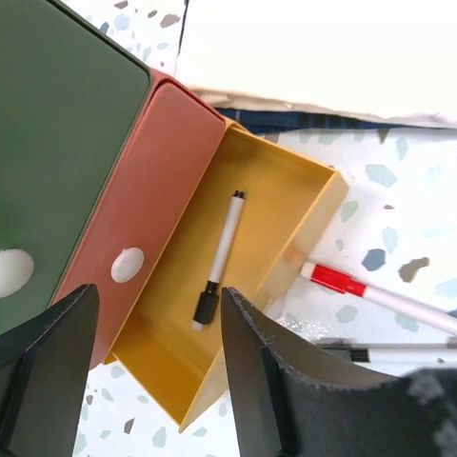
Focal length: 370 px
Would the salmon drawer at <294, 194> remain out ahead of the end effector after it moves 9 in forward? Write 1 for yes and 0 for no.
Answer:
0
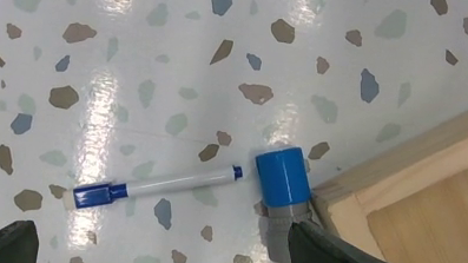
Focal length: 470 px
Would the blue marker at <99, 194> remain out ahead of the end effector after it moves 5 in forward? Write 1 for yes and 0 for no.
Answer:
0
